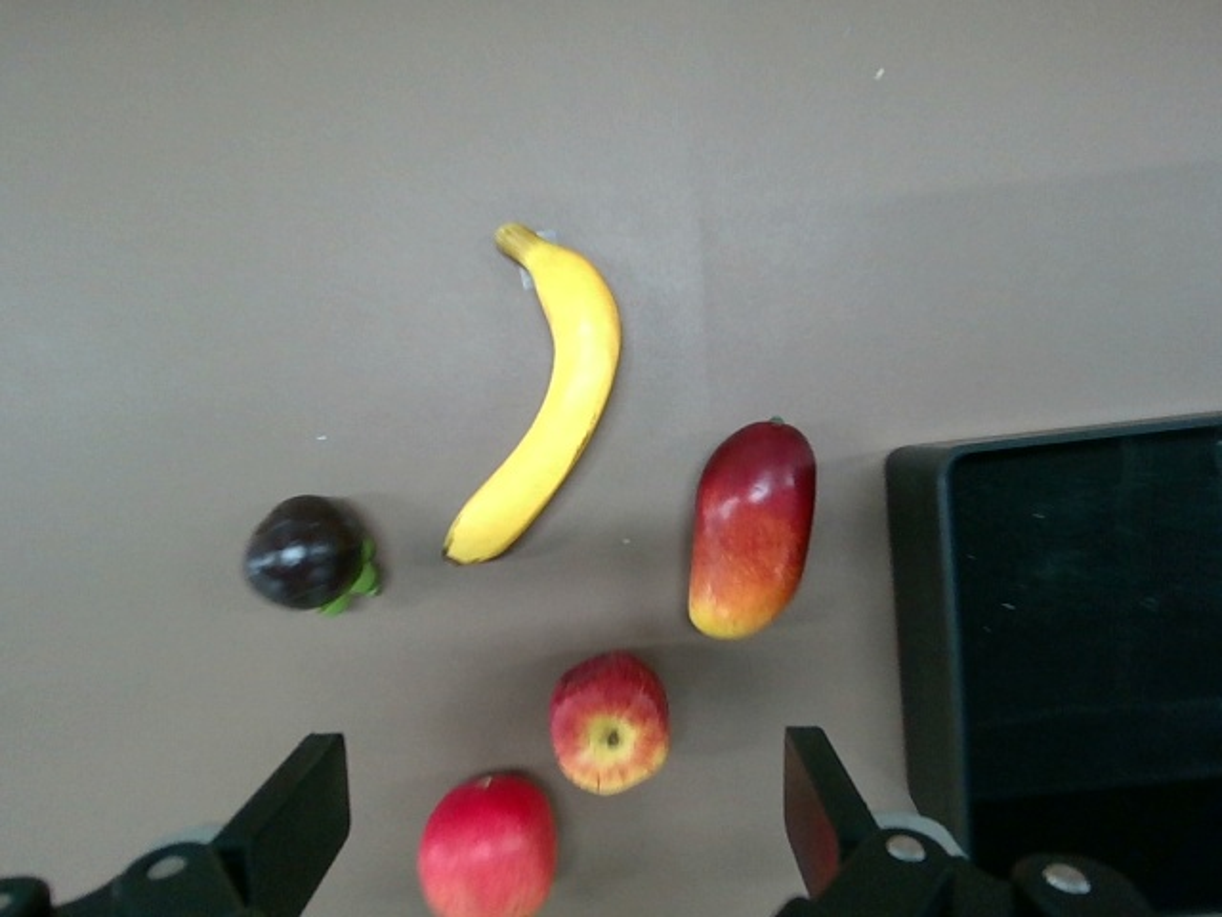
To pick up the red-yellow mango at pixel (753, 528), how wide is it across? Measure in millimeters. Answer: 60
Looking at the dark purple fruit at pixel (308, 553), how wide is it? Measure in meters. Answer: 0.069
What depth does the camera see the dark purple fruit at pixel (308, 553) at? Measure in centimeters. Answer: 38.4
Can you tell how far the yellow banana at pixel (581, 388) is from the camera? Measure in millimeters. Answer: 390
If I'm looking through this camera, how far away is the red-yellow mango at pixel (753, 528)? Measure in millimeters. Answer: 378
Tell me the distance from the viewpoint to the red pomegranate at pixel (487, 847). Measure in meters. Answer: 0.395
